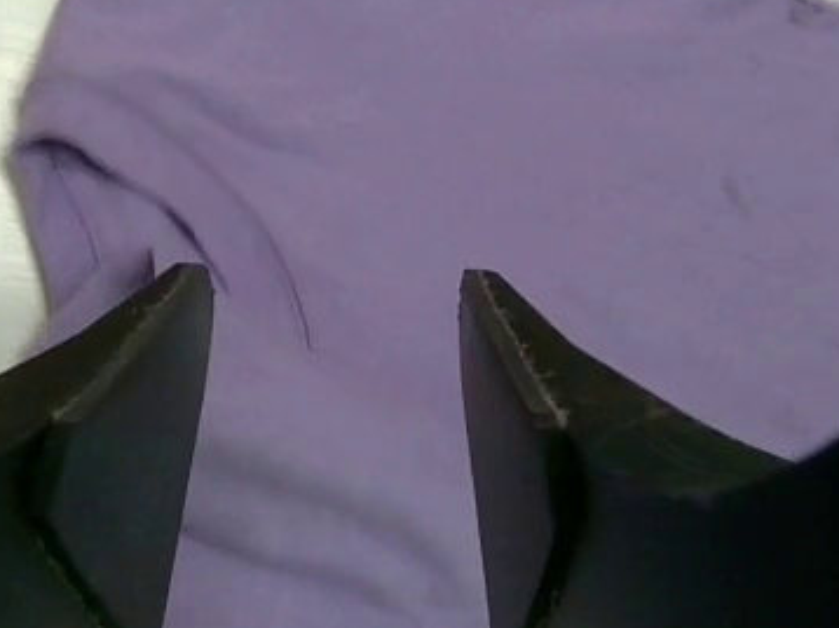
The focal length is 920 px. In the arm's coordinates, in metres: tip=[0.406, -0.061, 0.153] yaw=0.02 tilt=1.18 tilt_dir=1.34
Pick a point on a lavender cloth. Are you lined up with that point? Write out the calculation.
Lavender cloth: at (390, 33)
Going straight down, the gripper lands at: (97, 333)
Offset right in the image: about 0.097 m
Offset up in the image: about 0.111 m
Image right, in the arm's axes = (cos(yaw), sin(yaw)) = (cos(0.02), sin(0.02)) = (1.000, 0.020)
Image up, in the arm's axes = (-sin(yaw), cos(yaw)) = (-0.020, 1.000)
Move = offset right * image right + offset up * image up = 0.097 * (1.000, 0.020) + 0.111 * (-0.020, 1.000) = (0.095, 0.113) m
Goal = tip + move = (0.406, -0.061) + (0.095, 0.113) = (0.501, 0.052) m
Distance to move = sqrt(0.095^2 + 0.113^2) = 0.148 m
Lined up (within 0.02 m)? 0.148 >= 0.02, so no
